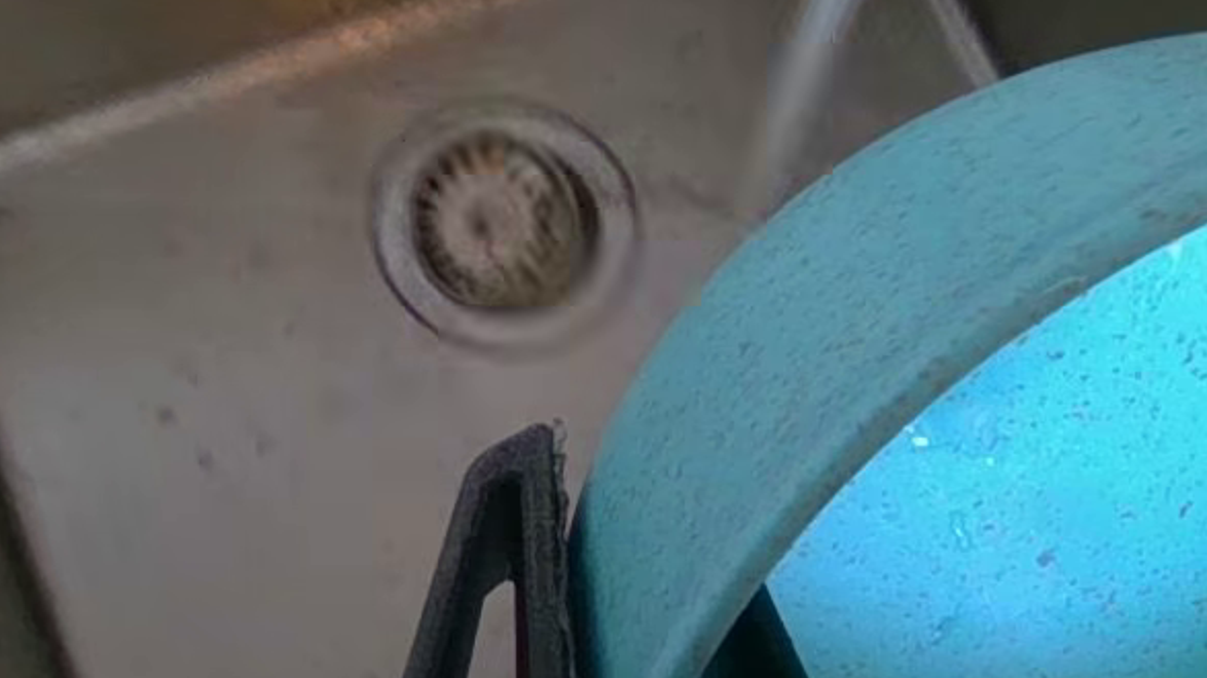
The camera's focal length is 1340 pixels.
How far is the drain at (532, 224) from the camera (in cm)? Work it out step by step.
Actual size ≈ 11.9 cm
Edge pixels: (375, 224), (634, 224)
Size in pixels = 634 − 375 = 259 px
Distance = focal length × actual size / size in pixels = 1340 × 11.9 / 259 = 61.6 cm
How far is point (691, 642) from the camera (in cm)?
8.4
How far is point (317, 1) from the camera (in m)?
0.576
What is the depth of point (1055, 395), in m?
0.144
